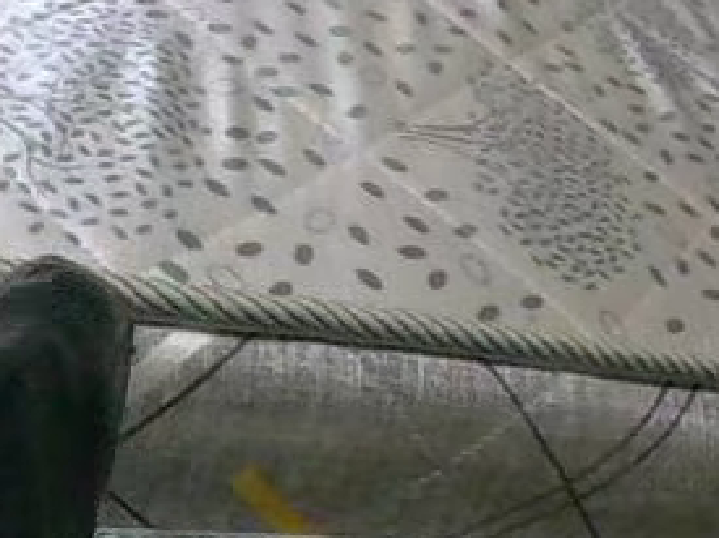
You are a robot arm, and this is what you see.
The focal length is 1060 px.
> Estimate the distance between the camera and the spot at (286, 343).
28.1 cm.
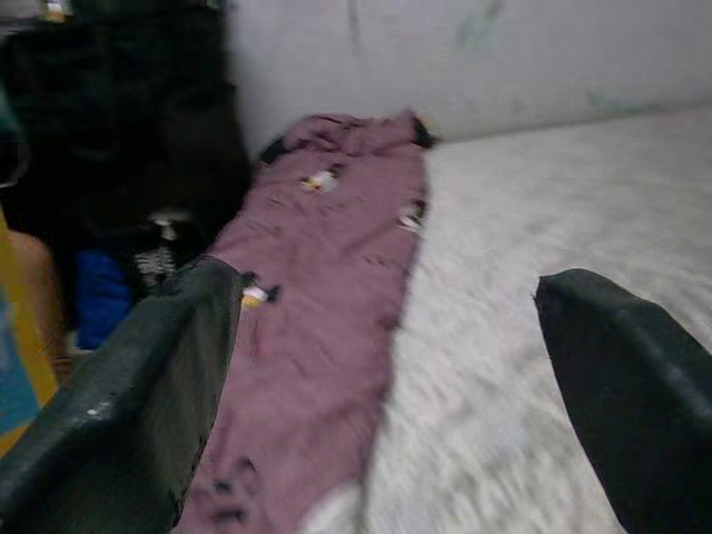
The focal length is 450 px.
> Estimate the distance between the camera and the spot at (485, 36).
113.6 cm.
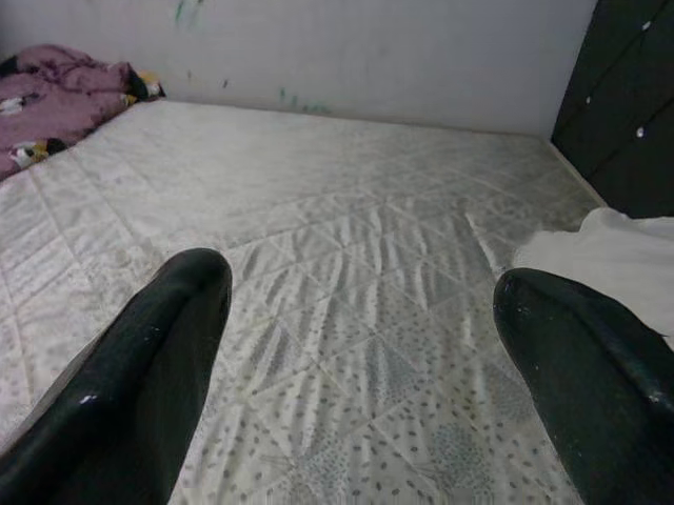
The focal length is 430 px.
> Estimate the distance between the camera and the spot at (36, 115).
111.0 cm.
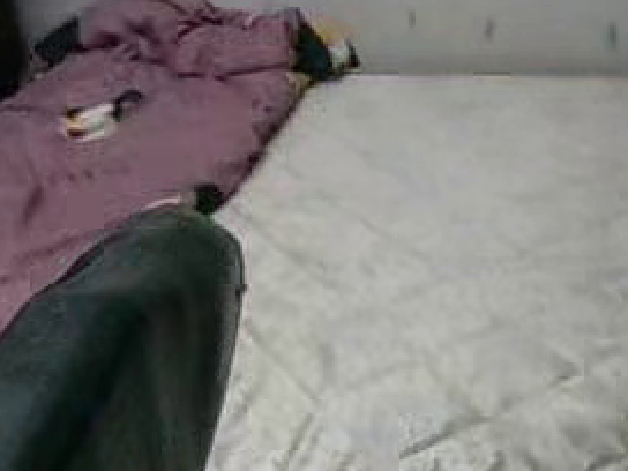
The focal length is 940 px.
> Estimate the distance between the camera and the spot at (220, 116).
126.0 cm.
